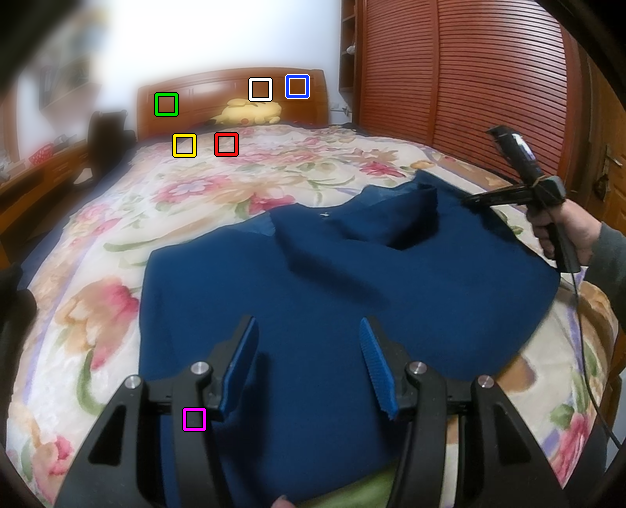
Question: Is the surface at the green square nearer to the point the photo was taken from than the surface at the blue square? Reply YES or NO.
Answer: YES

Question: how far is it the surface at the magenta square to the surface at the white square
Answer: About 1.94 metres apart.

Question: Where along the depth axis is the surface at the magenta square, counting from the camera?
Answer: 0.05 metres.

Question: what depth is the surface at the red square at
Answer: 1.12 metres.

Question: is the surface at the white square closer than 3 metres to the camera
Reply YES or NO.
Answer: YES

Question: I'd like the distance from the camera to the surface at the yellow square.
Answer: Estimated at 1.11 metres.

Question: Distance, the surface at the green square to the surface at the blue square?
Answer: Around 1.00 metres.

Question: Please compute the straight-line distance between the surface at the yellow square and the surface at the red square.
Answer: Estimated: 0.26 metres.

